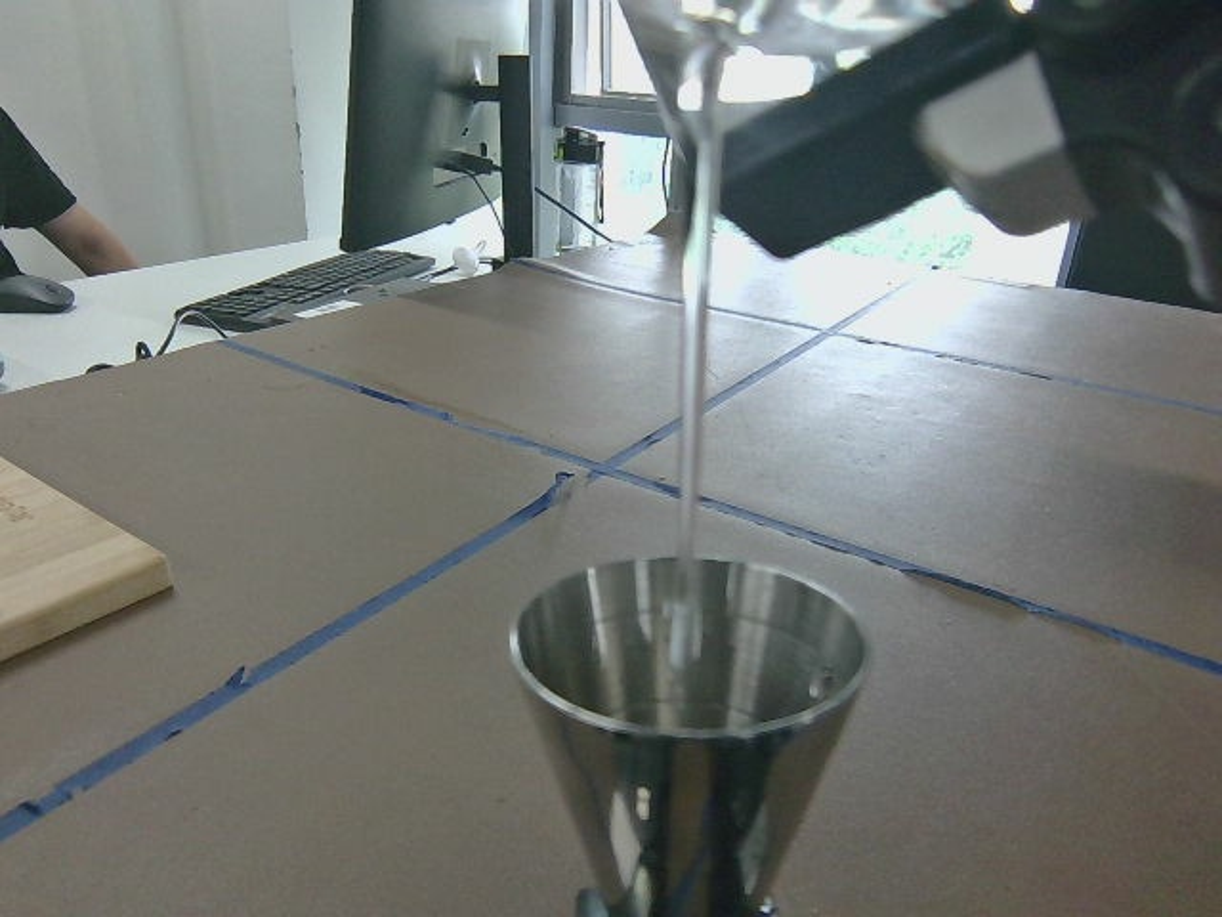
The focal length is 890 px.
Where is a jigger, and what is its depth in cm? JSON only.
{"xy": [690, 717], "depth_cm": 14.6}
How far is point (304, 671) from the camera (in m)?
0.372
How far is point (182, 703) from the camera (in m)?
0.350
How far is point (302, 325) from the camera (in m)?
0.809
